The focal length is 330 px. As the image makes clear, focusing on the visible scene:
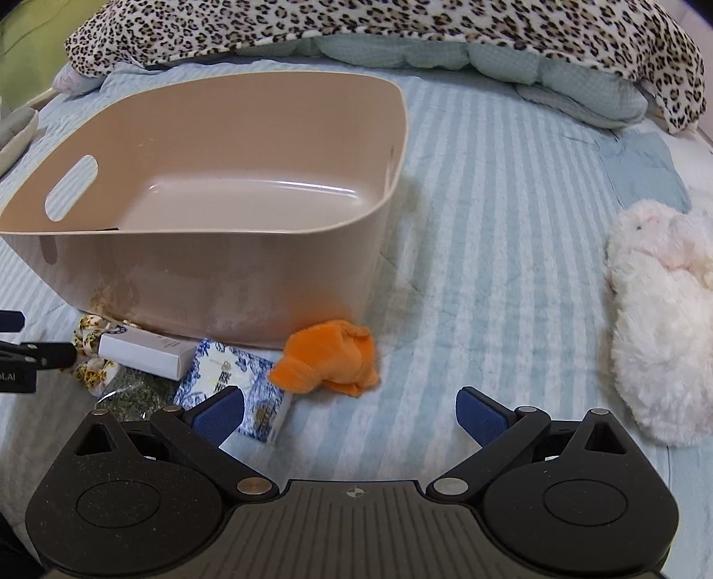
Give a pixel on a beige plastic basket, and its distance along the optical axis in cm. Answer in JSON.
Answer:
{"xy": [232, 276], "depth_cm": 13.4}

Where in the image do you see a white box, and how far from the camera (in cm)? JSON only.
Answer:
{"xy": [142, 351], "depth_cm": 16.1}

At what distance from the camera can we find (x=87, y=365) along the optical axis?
0.565ft

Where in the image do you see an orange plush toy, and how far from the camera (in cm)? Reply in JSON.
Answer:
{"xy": [329, 356], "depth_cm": 16.1}

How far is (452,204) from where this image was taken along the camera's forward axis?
0.286 m

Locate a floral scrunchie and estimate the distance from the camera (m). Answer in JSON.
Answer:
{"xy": [89, 351], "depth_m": 0.174}

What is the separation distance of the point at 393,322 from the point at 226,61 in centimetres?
67.6

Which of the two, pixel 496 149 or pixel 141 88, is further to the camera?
pixel 141 88

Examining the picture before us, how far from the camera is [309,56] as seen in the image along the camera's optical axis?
53.1 centimetres

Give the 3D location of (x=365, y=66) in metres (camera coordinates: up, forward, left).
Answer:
(0.479, 0.517, -0.020)

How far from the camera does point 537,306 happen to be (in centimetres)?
22.9

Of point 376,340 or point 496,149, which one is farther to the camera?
point 496,149

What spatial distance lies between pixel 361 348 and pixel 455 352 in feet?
0.238

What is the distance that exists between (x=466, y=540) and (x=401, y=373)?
162mm

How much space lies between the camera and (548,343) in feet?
0.698

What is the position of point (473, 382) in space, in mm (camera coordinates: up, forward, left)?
(-44, 200, -76)

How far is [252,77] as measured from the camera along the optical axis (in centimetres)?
22.1

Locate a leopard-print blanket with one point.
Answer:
(401,26)

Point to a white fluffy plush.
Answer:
[659, 321]

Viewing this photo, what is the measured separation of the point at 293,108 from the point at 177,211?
0.492ft

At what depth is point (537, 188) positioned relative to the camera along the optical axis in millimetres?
311

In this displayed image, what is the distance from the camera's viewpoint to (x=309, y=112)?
0.802 feet

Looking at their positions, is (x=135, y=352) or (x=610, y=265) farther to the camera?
(x=610, y=265)
